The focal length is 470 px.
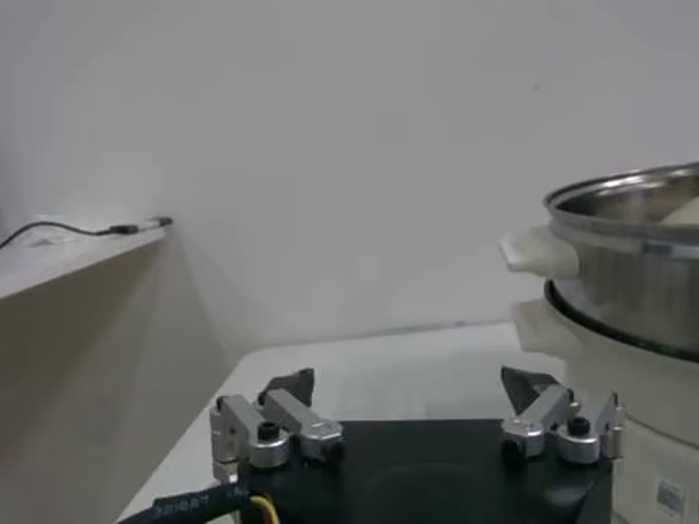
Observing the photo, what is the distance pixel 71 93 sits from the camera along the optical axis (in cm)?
73.6

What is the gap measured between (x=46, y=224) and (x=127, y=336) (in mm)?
220

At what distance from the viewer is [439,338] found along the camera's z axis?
0.68 metres

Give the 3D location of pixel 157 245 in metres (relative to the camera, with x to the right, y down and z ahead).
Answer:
(-0.303, -0.026, 0.766)

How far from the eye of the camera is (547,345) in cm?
31.6

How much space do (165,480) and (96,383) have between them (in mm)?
445

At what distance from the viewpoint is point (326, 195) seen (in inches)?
27.67

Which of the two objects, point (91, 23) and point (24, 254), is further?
point (91, 23)

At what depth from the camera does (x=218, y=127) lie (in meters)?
0.71

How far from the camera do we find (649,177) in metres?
0.42

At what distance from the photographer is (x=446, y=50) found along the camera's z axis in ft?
2.06

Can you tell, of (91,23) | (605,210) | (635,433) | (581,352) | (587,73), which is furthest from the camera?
(91,23)

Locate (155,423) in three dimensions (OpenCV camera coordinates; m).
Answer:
(-0.339, 0.284, 0.842)

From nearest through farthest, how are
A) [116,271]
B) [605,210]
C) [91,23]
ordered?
[605,210] < [91,23] < [116,271]

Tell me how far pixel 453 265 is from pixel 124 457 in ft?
2.25

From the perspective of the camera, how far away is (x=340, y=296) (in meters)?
0.73

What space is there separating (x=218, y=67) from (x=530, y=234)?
535mm

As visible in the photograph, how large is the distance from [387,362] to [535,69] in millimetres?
441

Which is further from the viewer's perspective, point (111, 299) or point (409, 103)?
point (111, 299)

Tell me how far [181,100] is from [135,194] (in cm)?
16.3

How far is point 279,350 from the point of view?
2.444 ft

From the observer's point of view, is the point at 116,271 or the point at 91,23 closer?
the point at 91,23

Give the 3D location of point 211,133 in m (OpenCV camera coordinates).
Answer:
(-0.203, -0.191, 0.713)
